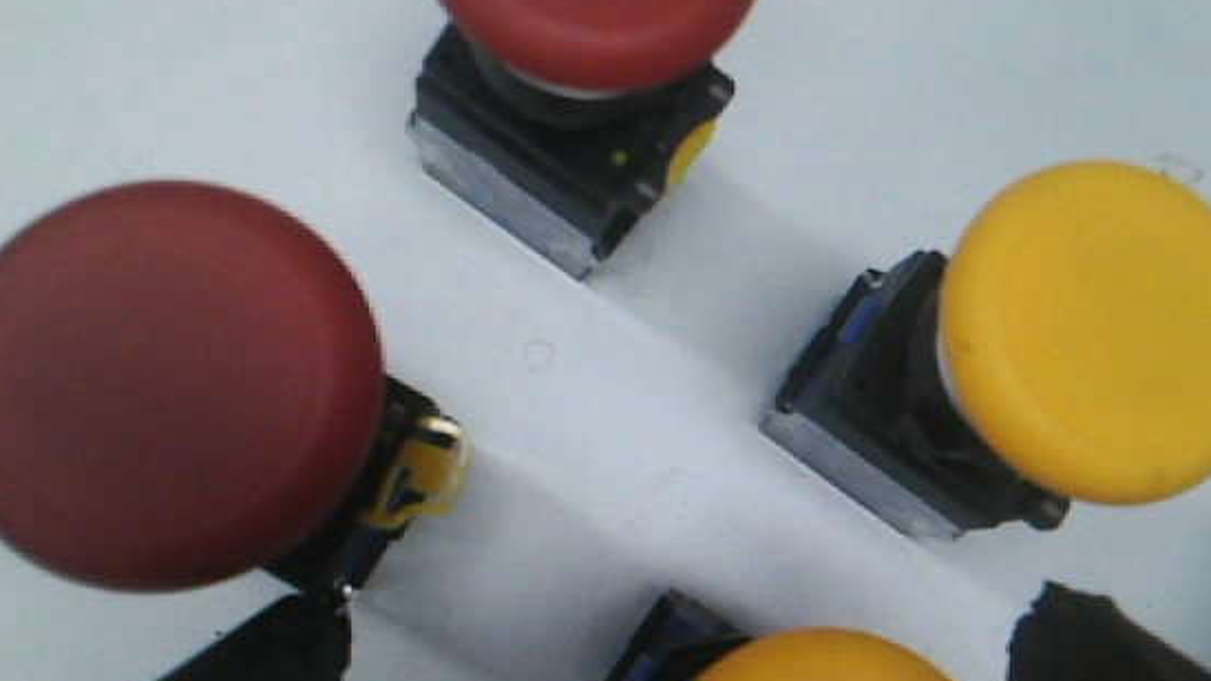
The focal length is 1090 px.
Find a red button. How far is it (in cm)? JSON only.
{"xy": [184, 361], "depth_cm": 9.9}
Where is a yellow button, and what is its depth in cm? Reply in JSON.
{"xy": [1108, 323], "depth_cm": 11.9}
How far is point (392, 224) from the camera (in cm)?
18.2
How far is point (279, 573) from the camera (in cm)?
13.7
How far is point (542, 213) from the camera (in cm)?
16.6
